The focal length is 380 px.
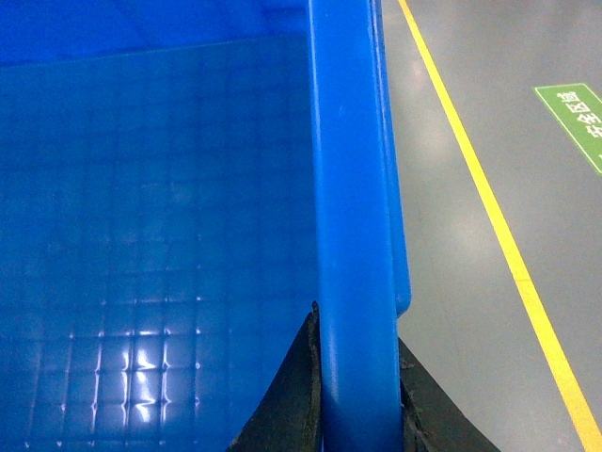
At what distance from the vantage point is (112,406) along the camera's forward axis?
23.5 cm

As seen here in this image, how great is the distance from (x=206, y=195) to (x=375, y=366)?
0.211m

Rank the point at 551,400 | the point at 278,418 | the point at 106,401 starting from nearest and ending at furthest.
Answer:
1. the point at 278,418
2. the point at 106,401
3. the point at 551,400

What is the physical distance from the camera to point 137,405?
9.18 inches

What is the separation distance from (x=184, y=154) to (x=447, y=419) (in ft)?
0.810

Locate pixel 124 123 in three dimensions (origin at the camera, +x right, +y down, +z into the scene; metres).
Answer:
(-0.135, -0.081, 0.276)

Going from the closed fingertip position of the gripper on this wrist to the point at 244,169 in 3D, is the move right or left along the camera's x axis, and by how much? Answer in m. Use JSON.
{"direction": "left", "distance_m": 0.054}

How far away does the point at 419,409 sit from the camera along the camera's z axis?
7.0 centimetres

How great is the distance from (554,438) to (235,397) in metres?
1.200

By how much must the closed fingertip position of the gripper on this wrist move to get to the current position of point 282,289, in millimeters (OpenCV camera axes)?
(-25, 13, 139)

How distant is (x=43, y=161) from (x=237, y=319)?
0.618 feet

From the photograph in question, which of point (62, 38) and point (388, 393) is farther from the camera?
point (62, 38)

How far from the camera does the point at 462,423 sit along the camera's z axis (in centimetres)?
6.4

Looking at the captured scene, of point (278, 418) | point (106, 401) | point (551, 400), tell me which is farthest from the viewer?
point (551, 400)

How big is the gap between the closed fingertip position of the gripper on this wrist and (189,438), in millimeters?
178

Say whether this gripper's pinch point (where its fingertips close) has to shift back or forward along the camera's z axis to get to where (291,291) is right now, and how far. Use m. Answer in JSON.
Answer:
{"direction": "forward", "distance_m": 0.138}

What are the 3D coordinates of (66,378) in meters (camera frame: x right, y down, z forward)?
(-0.157, 0.093, 0.242)

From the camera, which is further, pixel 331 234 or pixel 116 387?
pixel 116 387

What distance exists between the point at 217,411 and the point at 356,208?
19.5 centimetres

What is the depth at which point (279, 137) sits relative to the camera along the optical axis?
0.263 m

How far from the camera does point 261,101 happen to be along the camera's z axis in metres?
0.269

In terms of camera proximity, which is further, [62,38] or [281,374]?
[62,38]

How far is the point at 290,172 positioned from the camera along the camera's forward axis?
25.8 cm

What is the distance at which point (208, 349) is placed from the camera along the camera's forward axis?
9.31 inches

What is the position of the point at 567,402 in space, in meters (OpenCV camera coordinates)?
(0.754, 0.492, 1.093)

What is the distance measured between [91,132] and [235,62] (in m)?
0.118

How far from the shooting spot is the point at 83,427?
0.236 m
